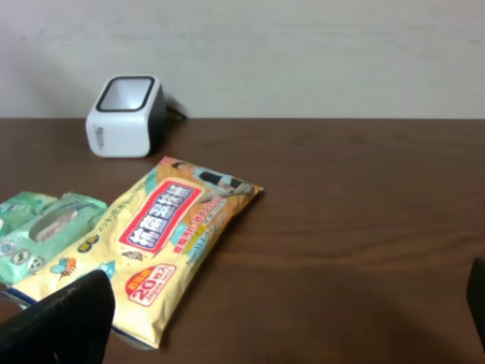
How long is a straight line from the fingertips to the packet at 17,256?
A. 495 millimetres
B. 187 millimetres
C. 304 millimetres
C.

